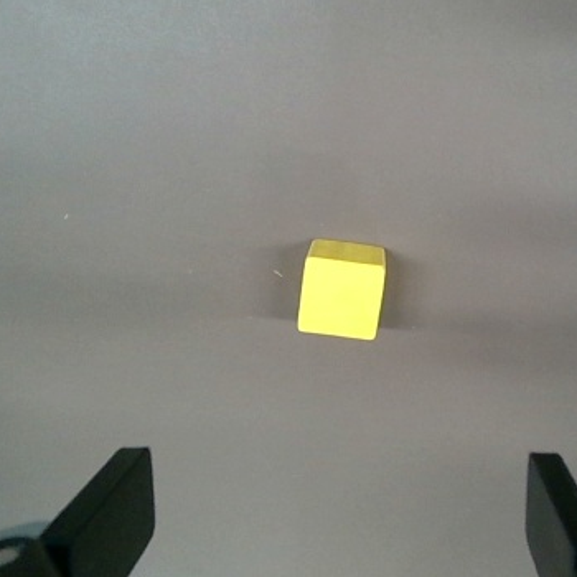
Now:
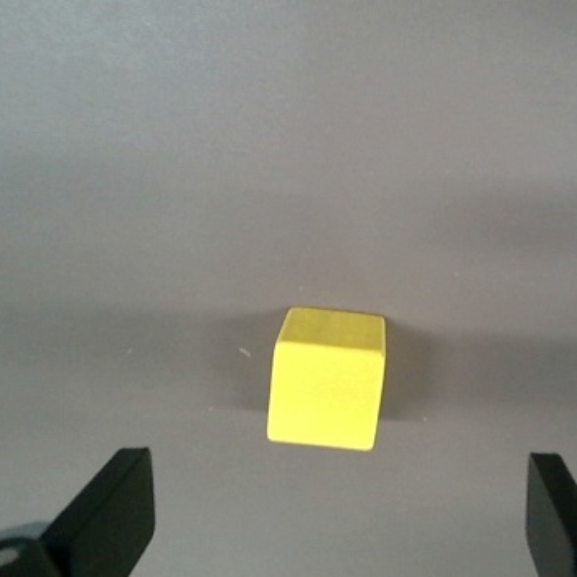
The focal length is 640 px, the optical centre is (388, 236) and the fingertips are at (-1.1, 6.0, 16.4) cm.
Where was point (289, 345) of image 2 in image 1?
[315, 258]
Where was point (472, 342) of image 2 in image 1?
[452, 268]
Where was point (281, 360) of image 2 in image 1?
[309, 268]
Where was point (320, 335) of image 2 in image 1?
[338, 255]
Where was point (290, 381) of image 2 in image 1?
[315, 287]
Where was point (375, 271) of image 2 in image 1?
[378, 212]
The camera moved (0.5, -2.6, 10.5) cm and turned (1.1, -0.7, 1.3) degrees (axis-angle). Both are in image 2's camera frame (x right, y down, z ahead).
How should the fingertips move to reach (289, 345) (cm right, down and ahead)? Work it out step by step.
In image 1: (315, 258)
Lens distortion: small
Corrected for the turn = (315, 258) rotated by (-1.1, 0.7, -1.3) degrees = (324, 272)
Parallax in y = 272 − 345 = -73 px
Pixels from centre = 272 − 236 = 36 px
Depth = (focal length × move down − pixels from centre × move ahead) ÷ parallax = (640 × (-2.6) − 36 × 10.5) ÷ (-73) = (-1664 − 378) ÷ (-73) = -2042 ÷ (-73) = 28.0 cm
Right of the camera = (x − centre x) × depth ÷ focal length = (289 − 388) × 28.0 ÷ 640 = -4.3 cm
Down from the camera = (y − centre y) × depth ÷ focal length = (345 − 236) × 28.0 ÷ 640 = 4.8 cm
Offset = (right, down, depth) − fingertips = (-4.3, 4.8, 28.0) − (-1.1, 6.0, 16.4) = (-3.2, -1.2, 11.6) cm
Between the fingers? no
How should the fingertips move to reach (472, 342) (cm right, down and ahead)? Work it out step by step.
In image 1: (452, 268)
Lens distortion: small
Corrected for the turn = (452, 268) rotated by (-1.1, 0.7, -1.3) degrees = (461, 279)
Parallax in y = 279 − 342 = -63 px
Pixels from centre = 279 − 236 = 43 px
Depth = (focal length × move down − pixels from centre × move ahead) ÷ parallax = (640 × (-2.6) − 43 × 10.5) ÷ (-63) = (-1664 − 451.5) ÷ (-63) = -2115.5 ÷ (-63) = 33.6 cm
Right of the camera = (x − centre x) × depth ÷ focal length = (472 − 388) × 33.6 ÷ 640 = 4.4 cm
Down from the camera = (y − centre y) × depth ÷ focal length = (342 − 236) × 33.6 ÷ 640 = 5.6 cm
Offset = (right, down, depth) − fingertips = (4.4, 5.6, 33.6) − (-1.1, 6.0, 16.4) = (5.5, -0.4, 17.2) cm
Between the fingers? no
